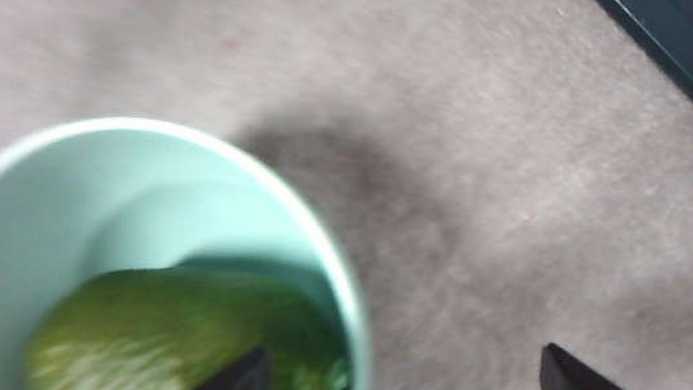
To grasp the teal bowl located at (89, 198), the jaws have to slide left.
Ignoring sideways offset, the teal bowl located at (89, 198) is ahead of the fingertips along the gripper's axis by 0.05 m.
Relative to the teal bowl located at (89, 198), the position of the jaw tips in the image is lower.
